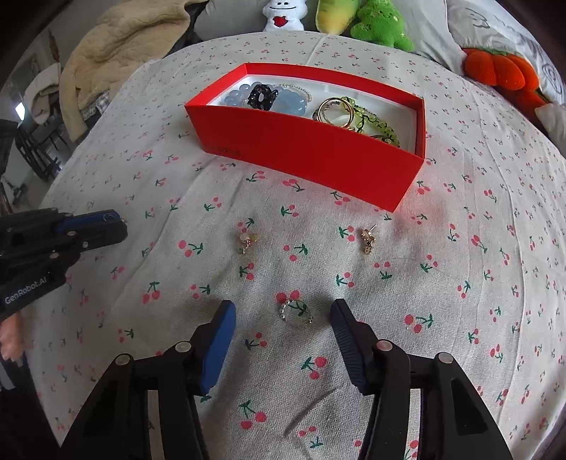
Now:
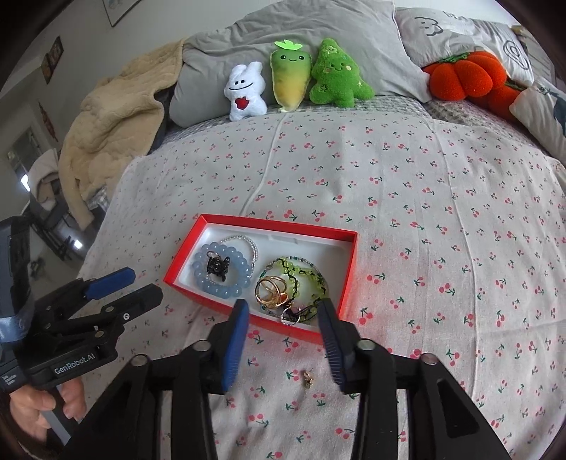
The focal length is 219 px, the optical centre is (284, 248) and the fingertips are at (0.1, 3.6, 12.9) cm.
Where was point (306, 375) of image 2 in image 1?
[364, 234]
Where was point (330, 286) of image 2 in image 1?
[399, 137]
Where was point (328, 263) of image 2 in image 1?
[393, 120]
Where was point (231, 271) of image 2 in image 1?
[278, 105]
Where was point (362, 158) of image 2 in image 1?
[405, 78]
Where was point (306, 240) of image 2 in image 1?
[369, 96]
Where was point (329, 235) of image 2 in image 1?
[394, 98]
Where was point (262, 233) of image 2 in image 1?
[317, 84]
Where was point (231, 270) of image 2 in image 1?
[279, 104]
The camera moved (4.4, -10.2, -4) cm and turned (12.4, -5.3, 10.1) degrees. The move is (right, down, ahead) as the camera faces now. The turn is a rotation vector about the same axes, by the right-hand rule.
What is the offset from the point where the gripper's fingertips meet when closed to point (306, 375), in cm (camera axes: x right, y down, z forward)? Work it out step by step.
Same point in image 1: (364, 234)
Lens distortion: too large to triangulate
Depth ~ 16.6 cm
Right of the camera ~ 1.9 cm
Down from the camera ~ 11.0 cm
From the fingertips = (right, down, depth) - fingertips = (1.9, 11.0, 16.6) - (0.1, 3.6, 12.9) = (1.8, 7.4, 3.7) cm
Would the fingertips close on that exact spot? no
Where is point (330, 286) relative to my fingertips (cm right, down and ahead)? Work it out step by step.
Same point in image 1: (399, 137)
Lens distortion: too large to triangulate
Depth ~ 17.7 cm
Right of the camera ~ 3.8 cm
Down from the camera ~ 3.2 cm
From the fingertips = (right, down, depth) - fingertips = (3.8, 3.2, 17.7) - (0.1, 3.6, 12.9) = (3.7, -0.4, 4.8) cm
Would the fingertips close on that exact spot? no
